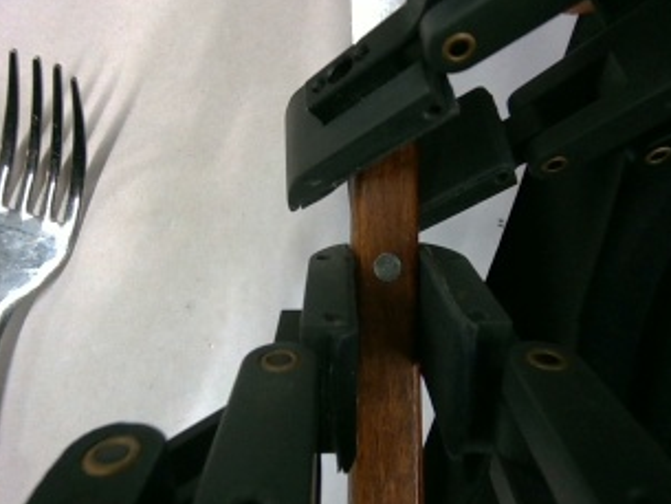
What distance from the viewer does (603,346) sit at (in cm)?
19.8

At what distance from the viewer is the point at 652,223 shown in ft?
0.633

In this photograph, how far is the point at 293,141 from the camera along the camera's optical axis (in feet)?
0.311

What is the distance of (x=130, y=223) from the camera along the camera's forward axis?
0.142m

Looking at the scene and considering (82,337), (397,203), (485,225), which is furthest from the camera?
(485,225)

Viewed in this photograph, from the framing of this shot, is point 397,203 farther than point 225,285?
No

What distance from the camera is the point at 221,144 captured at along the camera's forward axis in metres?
0.147

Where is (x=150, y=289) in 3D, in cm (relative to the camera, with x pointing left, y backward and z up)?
(5.5, -14.3, -1.1)

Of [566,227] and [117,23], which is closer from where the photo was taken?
[117,23]

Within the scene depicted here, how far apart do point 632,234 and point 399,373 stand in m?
0.155

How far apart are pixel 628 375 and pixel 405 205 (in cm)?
16.7

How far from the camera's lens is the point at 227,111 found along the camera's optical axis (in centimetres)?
14.7

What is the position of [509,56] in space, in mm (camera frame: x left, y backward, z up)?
(-61, -165, 69)

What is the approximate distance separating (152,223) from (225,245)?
2.2cm

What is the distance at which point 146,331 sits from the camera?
0.470 feet

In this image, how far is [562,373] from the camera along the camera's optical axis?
6.2cm

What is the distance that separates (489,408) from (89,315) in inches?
4.65
